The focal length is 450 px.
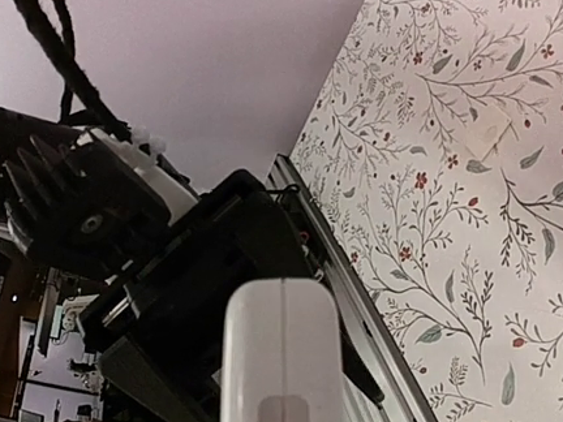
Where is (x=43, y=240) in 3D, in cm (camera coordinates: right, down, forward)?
(-6.3, 0.7, 10.6)

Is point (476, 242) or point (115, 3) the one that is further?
point (115, 3)

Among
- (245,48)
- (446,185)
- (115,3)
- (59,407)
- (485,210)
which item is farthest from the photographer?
(59,407)

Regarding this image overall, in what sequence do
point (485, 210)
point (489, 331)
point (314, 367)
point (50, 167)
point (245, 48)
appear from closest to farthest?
point (314, 367) → point (50, 167) → point (489, 331) → point (485, 210) → point (245, 48)

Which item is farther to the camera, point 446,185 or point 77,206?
point 446,185

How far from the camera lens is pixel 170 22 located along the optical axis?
678 millimetres

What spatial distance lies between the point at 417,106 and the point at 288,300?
464 mm

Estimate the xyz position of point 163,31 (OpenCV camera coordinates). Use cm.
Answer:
(-19.3, -30.0, 68.4)

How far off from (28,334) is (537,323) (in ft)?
15.47

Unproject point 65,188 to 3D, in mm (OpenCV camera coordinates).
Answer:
(-54, -6, 103)

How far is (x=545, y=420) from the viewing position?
242 mm

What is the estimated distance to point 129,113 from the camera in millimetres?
742

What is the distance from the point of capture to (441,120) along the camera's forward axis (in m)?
0.43

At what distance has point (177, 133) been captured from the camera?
78.1cm

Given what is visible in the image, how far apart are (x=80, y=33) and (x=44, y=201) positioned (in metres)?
0.68

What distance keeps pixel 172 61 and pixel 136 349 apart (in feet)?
2.13

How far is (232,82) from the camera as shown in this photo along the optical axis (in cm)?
75.2

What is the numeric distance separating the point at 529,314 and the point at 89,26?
0.72 meters

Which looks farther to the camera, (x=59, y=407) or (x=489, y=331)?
(x=59, y=407)

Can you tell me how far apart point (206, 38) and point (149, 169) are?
551 mm

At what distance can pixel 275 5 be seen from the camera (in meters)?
0.70

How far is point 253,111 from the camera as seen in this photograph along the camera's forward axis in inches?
31.02

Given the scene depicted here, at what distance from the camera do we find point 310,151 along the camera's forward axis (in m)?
0.71
